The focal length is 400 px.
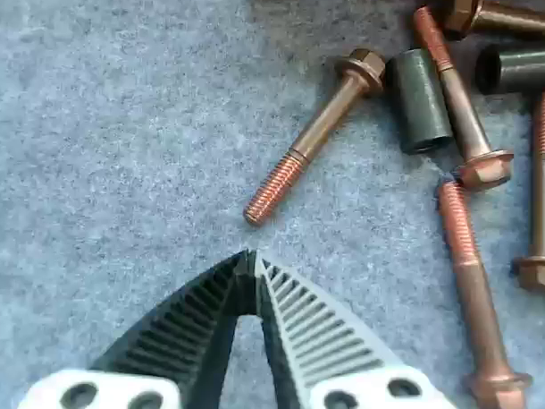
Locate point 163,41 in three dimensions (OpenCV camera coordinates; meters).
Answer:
(-0.043, -0.064, 0.159)

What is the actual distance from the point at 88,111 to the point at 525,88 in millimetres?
161

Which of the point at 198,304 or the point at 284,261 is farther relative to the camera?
the point at 284,261

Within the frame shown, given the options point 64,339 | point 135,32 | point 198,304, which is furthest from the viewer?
point 135,32

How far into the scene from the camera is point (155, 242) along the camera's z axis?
144mm

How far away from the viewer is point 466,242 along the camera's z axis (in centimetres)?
13.5

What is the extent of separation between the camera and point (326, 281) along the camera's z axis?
0.141 m

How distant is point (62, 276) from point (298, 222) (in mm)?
85

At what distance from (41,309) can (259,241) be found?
79 millimetres

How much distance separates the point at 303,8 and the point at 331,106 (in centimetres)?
4.8

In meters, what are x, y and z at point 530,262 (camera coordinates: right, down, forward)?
(0.084, 0.019, 0.133)

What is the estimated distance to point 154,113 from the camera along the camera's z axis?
0.153 metres

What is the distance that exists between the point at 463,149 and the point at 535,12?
63mm

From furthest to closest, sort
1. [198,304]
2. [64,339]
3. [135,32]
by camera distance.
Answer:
[135,32] → [64,339] → [198,304]

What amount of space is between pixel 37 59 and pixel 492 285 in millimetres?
189

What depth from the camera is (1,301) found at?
14.0cm

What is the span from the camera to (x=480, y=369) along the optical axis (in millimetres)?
128

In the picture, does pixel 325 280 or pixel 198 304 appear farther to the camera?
pixel 325 280

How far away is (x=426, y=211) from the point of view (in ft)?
0.477

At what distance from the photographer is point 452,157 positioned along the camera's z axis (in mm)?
149

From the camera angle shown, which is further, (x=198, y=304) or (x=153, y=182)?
(x=153, y=182)

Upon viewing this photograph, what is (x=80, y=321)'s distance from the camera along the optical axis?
0.139 metres

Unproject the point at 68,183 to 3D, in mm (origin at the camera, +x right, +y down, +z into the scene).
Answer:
(-75, -8, 148)
